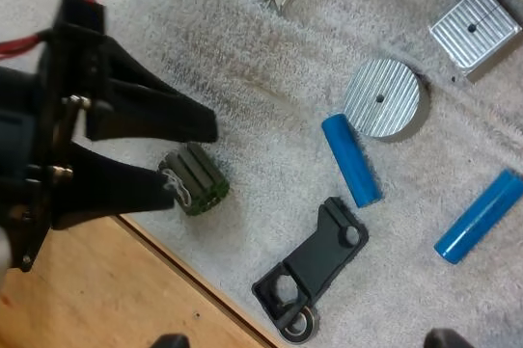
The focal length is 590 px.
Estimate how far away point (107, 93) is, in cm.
28.2
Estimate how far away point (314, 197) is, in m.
0.42
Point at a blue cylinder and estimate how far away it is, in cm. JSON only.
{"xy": [506, 191], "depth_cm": 35.0}
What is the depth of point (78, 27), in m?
0.25
